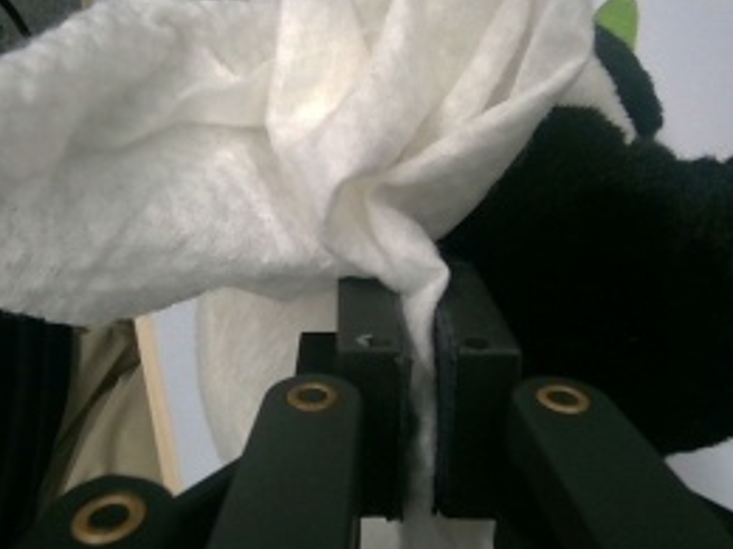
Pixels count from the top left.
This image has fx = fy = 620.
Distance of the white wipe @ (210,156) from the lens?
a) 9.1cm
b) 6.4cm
a)
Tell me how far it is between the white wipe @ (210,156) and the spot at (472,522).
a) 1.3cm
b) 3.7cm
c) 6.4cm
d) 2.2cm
c)
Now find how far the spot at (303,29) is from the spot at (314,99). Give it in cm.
1.0cm
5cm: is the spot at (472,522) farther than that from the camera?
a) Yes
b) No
a)
